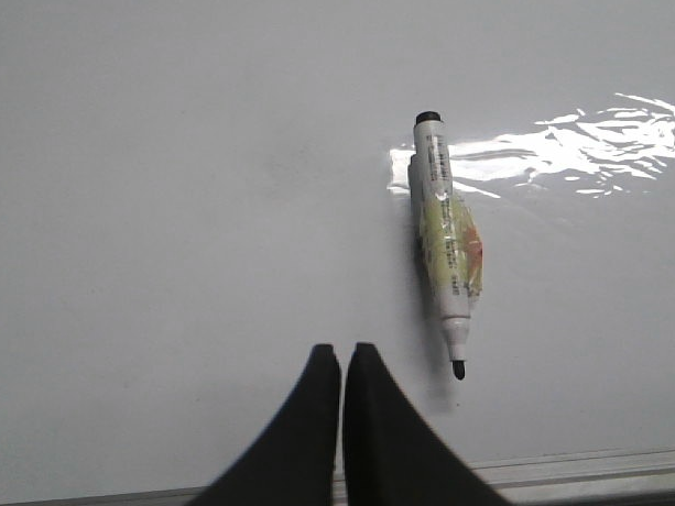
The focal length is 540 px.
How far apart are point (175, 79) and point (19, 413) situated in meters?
0.189

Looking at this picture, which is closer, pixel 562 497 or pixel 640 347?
pixel 562 497

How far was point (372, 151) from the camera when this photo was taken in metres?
0.292

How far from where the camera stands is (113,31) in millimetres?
324

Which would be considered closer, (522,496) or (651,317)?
(522,496)

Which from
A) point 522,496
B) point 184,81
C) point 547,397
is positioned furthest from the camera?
point 184,81

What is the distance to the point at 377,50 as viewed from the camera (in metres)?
0.312

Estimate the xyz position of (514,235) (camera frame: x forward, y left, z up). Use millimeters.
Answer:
(273, -89, 9)

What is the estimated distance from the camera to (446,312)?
0.778 ft

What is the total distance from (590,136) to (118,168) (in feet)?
0.835

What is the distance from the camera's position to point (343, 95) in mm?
304

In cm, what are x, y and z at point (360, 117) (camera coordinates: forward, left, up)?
(29.9, -1.3, 7.6)

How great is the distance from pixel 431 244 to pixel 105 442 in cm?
17.1

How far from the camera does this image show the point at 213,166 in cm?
29.3

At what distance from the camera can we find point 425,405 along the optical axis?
249mm

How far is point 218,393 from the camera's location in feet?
0.838

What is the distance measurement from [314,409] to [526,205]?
0.726ft

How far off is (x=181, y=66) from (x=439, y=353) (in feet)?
0.710

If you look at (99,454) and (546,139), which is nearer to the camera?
(99,454)

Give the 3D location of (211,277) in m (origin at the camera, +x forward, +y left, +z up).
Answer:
(0.273, 0.063, -0.012)

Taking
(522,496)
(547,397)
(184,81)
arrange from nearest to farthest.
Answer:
(522,496) < (547,397) < (184,81)

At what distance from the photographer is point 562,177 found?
282mm
